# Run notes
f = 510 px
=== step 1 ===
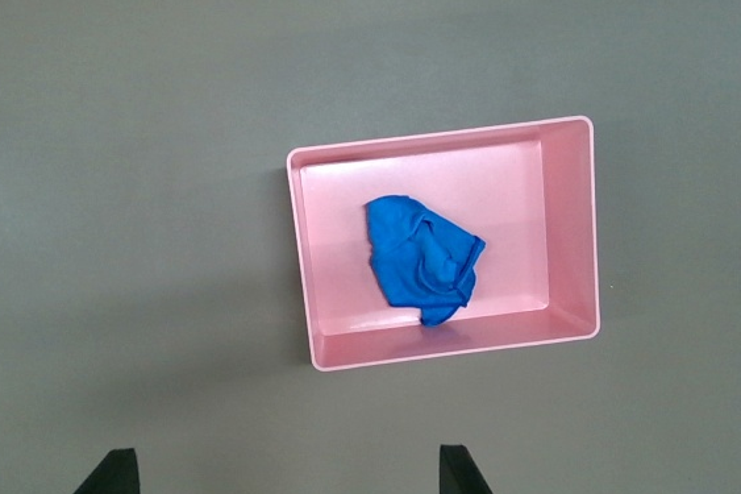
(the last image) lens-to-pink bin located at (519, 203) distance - 0.63 meters
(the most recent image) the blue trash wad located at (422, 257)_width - 0.15 meters
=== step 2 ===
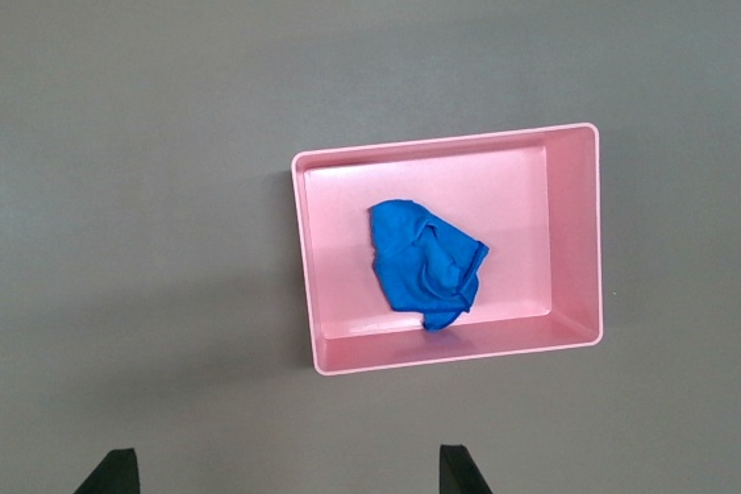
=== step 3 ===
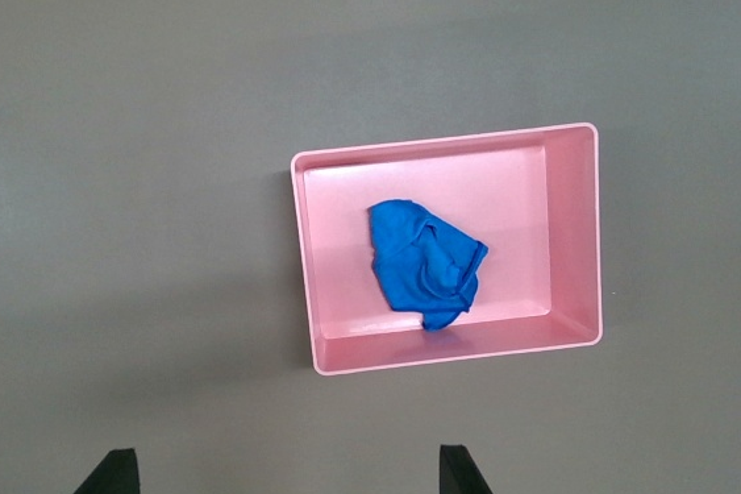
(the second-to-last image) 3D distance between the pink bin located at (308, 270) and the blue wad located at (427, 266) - 0.15 meters
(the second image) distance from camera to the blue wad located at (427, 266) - 0.62 meters
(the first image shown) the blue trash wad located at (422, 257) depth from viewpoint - 0.62 meters
